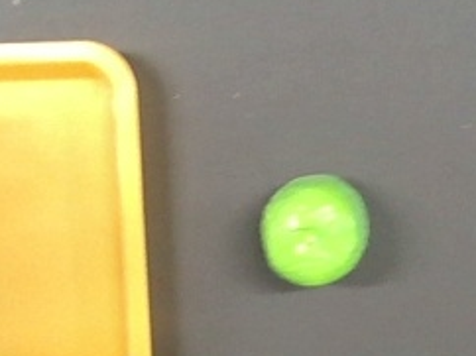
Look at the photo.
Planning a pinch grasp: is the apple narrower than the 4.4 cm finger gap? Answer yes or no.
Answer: no
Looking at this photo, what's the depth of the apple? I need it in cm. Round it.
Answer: 48
